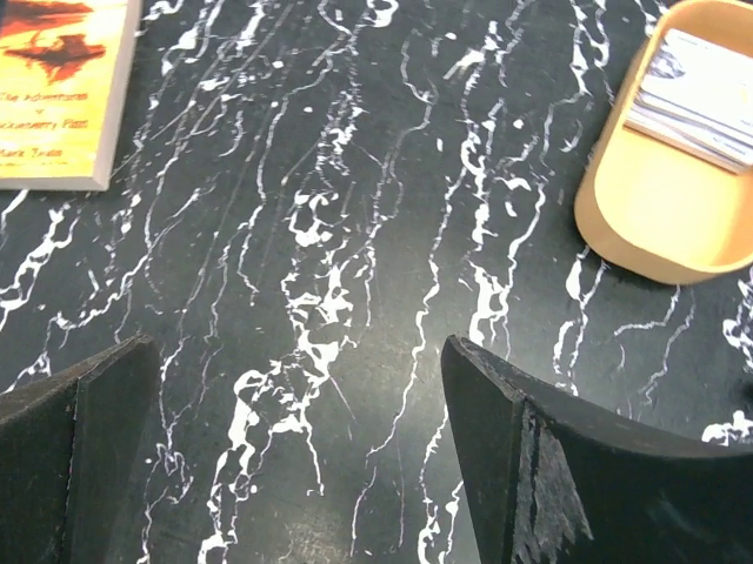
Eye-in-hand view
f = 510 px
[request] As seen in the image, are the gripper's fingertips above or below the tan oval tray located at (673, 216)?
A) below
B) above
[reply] A
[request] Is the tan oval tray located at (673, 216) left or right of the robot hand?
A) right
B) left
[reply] A
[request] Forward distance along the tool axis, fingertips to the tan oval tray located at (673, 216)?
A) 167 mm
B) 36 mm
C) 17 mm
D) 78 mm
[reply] A
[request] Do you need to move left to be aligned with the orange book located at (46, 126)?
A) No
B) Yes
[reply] B
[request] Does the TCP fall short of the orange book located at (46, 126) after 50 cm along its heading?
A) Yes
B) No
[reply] B
